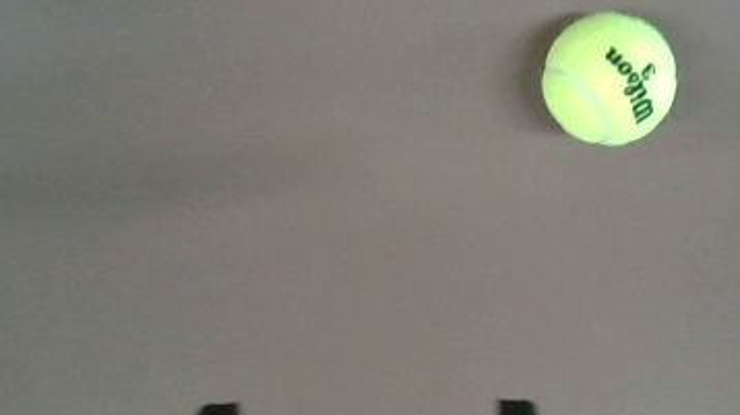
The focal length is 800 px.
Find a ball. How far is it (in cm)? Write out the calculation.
Position in the image: (608, 79)
Edge pixels: (595, 144), (624, 15)
Apparent size = √((624 − 595)² + (144 − 15)²) = 132 px
Real size ≈ 6.6 cm
Distance from the camera = focal length × real size / apparent size = 800 × 6.6 / 132 = 40.0 cm
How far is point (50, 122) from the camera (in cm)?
44.7
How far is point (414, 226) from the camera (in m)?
0.478
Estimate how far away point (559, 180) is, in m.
0.472
